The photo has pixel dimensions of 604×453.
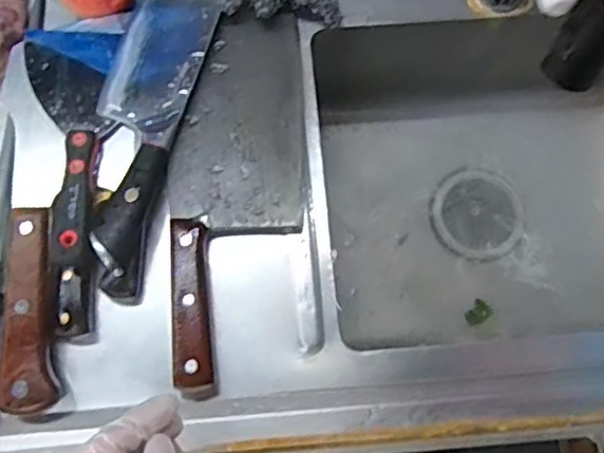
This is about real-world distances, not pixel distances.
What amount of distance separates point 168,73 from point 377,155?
0.314 metres

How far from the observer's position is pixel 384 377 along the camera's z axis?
553 mm

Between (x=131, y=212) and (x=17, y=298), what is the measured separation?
0.365 ft

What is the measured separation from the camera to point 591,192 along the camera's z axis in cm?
80.1

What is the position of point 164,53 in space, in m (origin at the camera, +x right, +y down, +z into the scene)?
(-0.128, -0.161, 0.584)

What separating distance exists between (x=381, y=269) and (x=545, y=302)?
0.636 ft

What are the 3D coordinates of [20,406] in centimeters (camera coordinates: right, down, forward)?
(-21.6, 13.6, 50.7)

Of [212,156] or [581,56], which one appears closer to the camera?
[581,56]

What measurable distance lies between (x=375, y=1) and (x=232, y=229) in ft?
0.909

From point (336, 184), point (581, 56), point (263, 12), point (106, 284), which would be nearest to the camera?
point (581, 56)

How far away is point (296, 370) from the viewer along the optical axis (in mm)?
555

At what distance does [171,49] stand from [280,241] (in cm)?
20.4

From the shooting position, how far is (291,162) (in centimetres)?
57.7

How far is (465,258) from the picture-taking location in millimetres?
784

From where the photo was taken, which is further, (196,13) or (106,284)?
(196,13)

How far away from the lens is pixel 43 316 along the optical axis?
529 mm

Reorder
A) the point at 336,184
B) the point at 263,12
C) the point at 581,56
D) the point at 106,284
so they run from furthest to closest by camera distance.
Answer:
the point at 336,184 → the point at 263,12 → the point at 106,284 → the point at 581,56

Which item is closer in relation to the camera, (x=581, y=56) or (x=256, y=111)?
(x=581, y=56)

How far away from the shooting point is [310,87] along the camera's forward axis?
603mm

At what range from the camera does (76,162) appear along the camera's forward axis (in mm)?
538

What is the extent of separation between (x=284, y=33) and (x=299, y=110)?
8.5cm

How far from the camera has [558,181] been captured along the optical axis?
807 millimetres

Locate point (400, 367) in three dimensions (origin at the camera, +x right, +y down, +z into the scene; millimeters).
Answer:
(82, 117, 556)
